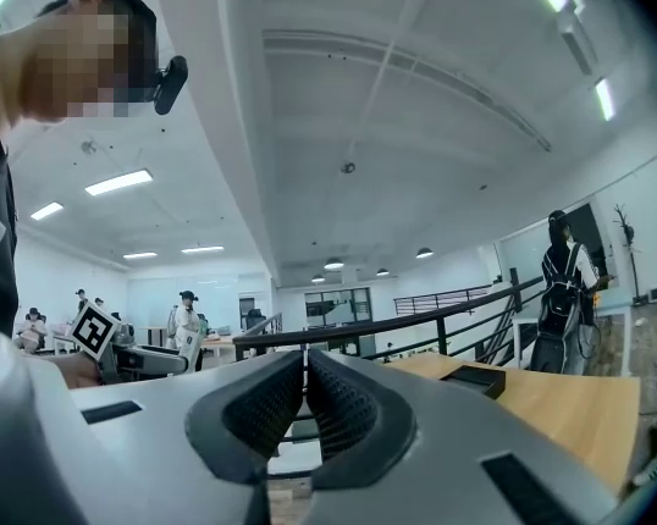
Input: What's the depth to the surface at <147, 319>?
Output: 4.24 metres
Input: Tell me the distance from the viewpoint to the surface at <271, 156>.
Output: 2.72 metres
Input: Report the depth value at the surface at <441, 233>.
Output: 6.11 metres
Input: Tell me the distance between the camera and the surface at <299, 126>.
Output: 2.27 metres
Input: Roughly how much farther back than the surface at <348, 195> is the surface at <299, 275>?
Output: 3.00 metres
